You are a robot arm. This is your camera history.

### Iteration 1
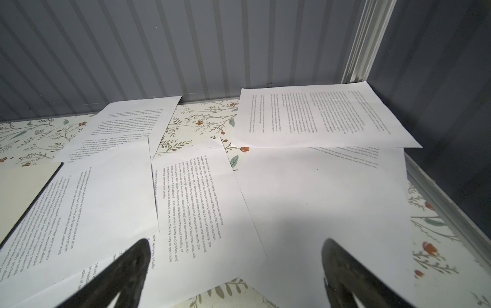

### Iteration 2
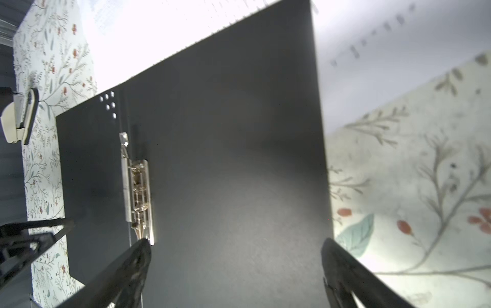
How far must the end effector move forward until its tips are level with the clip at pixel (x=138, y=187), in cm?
11.6 cm.
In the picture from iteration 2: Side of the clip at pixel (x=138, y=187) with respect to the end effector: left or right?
Left.
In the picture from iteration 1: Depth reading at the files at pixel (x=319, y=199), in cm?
22.0 cm.
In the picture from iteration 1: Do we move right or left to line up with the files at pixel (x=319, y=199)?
Right.
